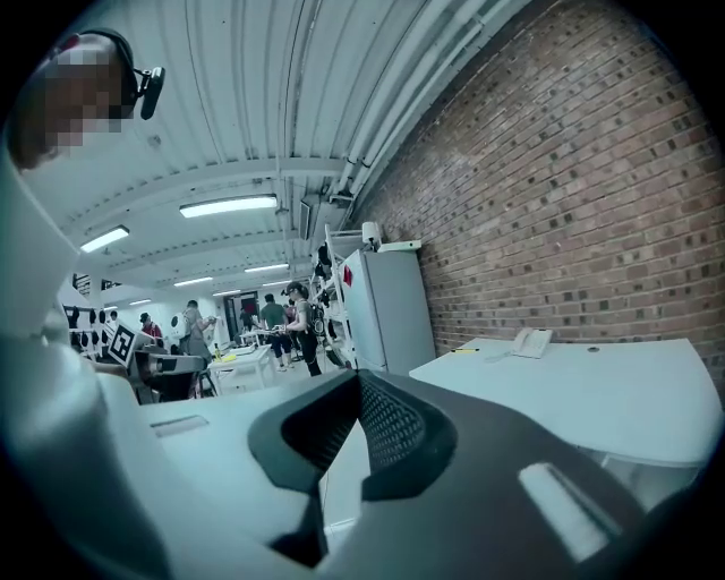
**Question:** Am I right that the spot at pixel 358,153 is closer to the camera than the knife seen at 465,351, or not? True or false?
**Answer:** false

